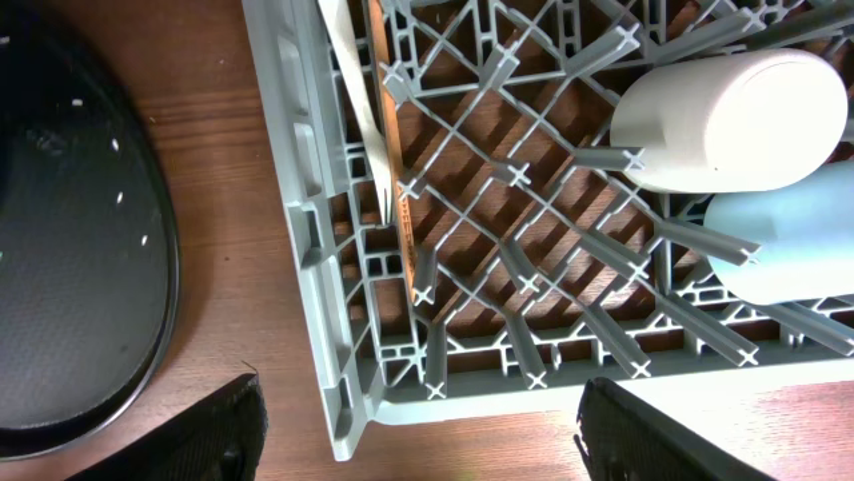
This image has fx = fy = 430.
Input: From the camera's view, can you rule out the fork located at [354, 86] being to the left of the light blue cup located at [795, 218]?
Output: No.
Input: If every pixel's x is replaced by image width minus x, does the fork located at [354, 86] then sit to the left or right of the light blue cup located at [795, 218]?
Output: Right.
